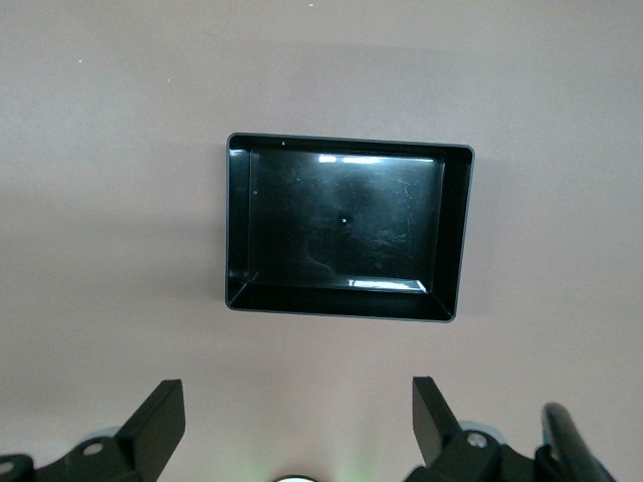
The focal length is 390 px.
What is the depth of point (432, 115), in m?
0.581
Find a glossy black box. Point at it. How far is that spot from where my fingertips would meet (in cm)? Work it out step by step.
Where the fingertips would meet: at (298, 384), depth: about 16.4 cm
Glossy black box: at (347, 226), depth: about 61.5 cm
Forward = object depth - fingertip depth = 61.5 - 16.4 = 45.1 cm
Right of the fingertips: about 4.7 cm
Down from the fingertips: about -8.5 cm
Distance = sqrt(forward^2 + right^2 + down^2) = sqrt(45.1^2 + 4.7^2 + (-8.5)^2) = 46.1 cm
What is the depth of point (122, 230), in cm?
62.6
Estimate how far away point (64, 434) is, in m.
0.696
